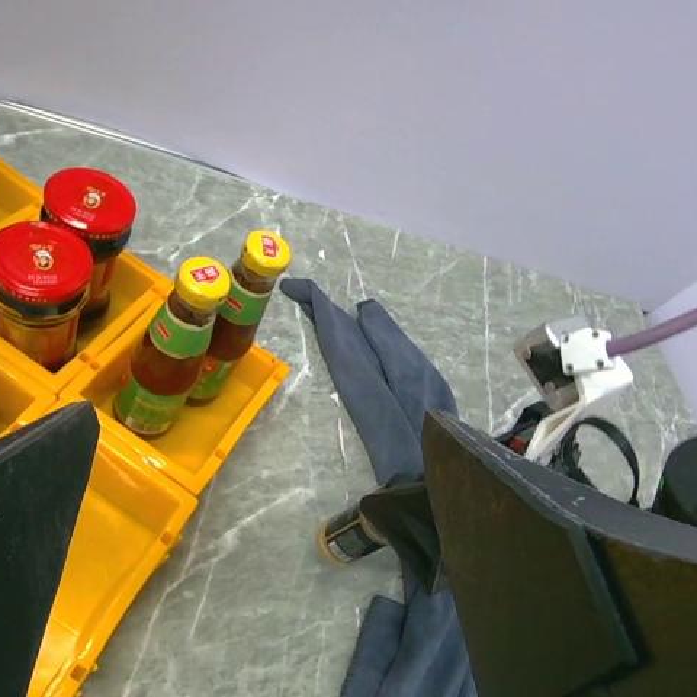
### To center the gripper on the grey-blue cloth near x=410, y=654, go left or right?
The grey-blue cloth near x=410, y=654? right.

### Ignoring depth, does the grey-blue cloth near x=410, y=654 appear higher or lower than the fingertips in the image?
The grey-blue cloth near x=410, y=654 is lower in the image.

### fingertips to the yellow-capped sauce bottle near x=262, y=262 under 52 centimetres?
Yes.

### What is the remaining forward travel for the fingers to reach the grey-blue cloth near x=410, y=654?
20 millimetres ahead.

